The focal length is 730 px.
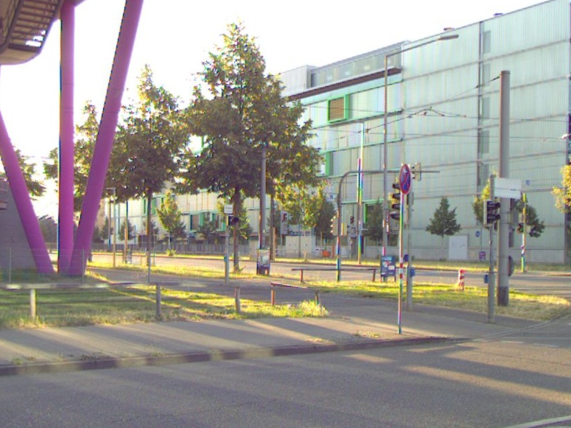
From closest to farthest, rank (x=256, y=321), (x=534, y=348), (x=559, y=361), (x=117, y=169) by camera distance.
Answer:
1. (x=559, y=361)
2. (x=534, y=348)
3. (x=256, y=321)
4. (x=117, y=169)

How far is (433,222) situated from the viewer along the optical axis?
81.6 meters

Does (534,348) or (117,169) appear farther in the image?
(117,169)

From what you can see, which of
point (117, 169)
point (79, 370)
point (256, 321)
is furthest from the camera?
point (117, 169)

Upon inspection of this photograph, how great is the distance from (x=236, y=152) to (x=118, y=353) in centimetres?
2806

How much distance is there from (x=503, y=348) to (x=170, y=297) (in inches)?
398

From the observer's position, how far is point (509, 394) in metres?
8.19

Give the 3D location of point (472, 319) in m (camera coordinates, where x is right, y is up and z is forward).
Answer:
(4.34, -2.41, 17.70)

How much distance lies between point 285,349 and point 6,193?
30.5 m

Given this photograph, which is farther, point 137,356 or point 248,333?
point 248,333

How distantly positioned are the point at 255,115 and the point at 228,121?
1.47 metres

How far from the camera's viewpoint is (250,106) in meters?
41.3

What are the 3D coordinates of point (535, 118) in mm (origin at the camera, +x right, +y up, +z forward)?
(25802, 9568, 80650)

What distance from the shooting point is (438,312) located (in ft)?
61.2

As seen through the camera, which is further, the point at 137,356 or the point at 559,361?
the point at 559,361

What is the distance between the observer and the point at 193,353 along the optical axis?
10772 mm

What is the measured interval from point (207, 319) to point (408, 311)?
650 centimetres

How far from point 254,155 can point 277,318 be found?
78.7 ft

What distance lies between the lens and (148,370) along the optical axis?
920 centimetres

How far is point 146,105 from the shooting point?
4832cm

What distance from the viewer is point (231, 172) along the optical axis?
37.8m

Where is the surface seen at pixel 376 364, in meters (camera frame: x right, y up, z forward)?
(1.24, -2.04, 10.35)

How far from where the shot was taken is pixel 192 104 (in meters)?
41.2
